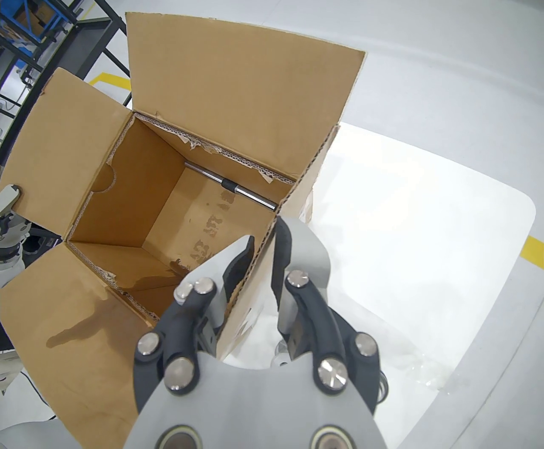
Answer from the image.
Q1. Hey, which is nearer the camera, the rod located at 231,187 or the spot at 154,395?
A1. spot at 154,395

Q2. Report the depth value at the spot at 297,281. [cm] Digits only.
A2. 8.1

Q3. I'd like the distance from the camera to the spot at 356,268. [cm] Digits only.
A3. 34.5

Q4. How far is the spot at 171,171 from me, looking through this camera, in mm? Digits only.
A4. 367

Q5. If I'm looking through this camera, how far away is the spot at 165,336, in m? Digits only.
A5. 0.071

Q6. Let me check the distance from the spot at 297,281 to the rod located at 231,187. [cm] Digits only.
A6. 31.6

